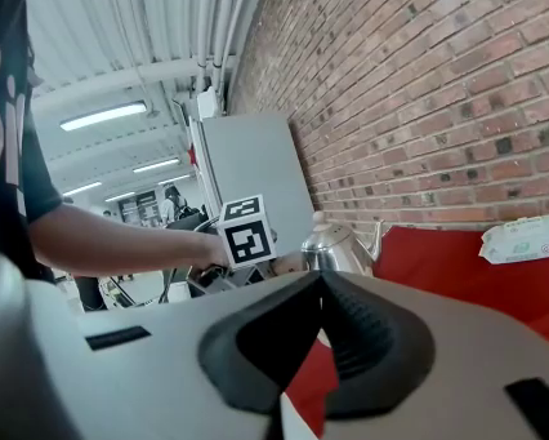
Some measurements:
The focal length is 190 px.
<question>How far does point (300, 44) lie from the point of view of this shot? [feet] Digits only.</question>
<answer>2.5</answer>
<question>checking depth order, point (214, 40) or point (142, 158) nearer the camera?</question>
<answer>point (214, 40)</answer>
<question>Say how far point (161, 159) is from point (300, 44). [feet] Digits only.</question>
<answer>14.4</answer>
